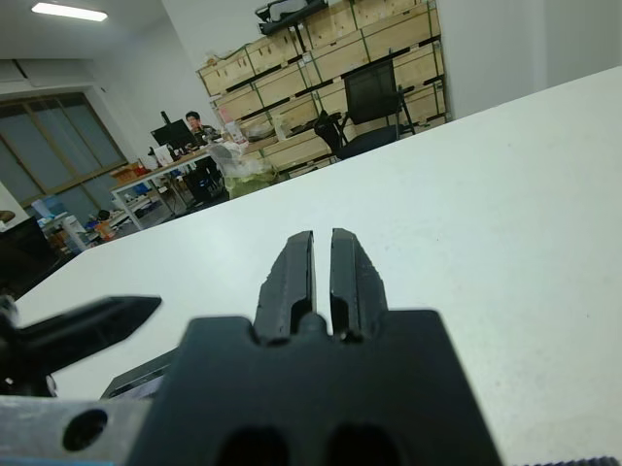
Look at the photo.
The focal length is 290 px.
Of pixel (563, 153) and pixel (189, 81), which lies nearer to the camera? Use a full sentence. Out of pixel (563, 153) and pixel (189, 81), closest to the camera is pixel (563, 153).
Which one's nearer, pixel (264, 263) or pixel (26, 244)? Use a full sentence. Comparing pixel (264, 263) and pixel (26, 244), the smaller distance from the camera belongs to pixel (264, 263).
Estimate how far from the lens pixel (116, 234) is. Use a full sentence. From the viewpoint of this photo, pixel (116, 234) is 3.62 m away.
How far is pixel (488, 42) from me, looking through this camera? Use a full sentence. Pixel (488, 42) is at a depth of 1.83 m.
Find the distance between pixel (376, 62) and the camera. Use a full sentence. The estimated depth of pixel (376, 62) from the camera is 2.15 m.
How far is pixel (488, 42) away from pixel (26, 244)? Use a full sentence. Between pixel (488, 42) and pixel (26, 244), the distance is 3.07 m.
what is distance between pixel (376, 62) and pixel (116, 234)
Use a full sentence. Pixel (376, 62) and pixel (116, 234) are 3.55 m apart.
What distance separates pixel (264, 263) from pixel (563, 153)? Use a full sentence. The direct distance between pixel (264, 263) and pixel (563, 153) works out to 0.37 m.
